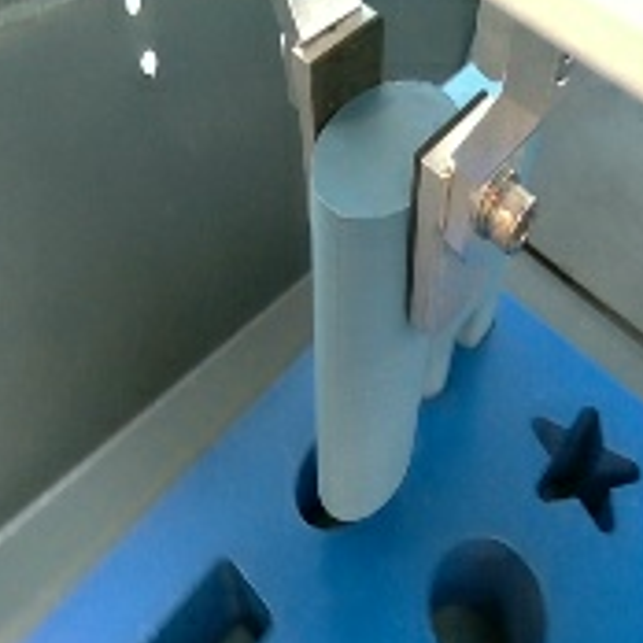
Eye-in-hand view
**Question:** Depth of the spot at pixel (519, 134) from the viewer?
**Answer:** 0.105 meters

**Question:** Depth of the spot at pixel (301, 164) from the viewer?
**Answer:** 0.331 meters

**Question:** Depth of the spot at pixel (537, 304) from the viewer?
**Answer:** 0.343 meters

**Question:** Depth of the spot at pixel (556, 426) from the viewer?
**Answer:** 0.239 meters

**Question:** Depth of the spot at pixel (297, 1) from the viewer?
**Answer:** 0.124 meters

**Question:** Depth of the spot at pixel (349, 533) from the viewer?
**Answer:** 0.214 meters

